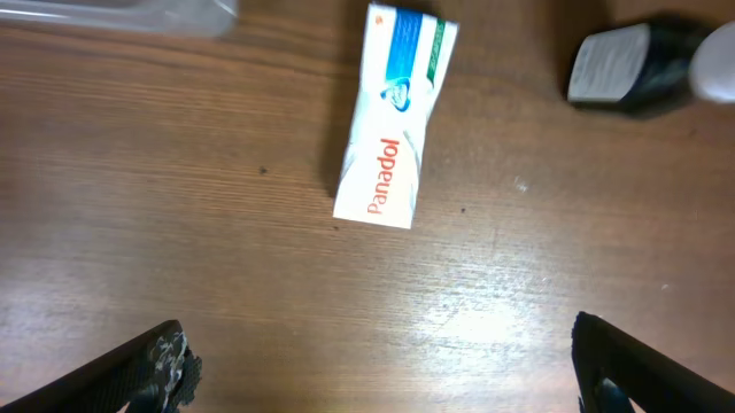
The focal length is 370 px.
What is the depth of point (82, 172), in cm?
23.9
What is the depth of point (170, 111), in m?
0.232
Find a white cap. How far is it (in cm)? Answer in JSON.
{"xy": [717, 65], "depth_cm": 14.2}
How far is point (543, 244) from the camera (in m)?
0.272
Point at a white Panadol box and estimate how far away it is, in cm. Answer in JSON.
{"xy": [394, 115], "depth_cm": 20.6}
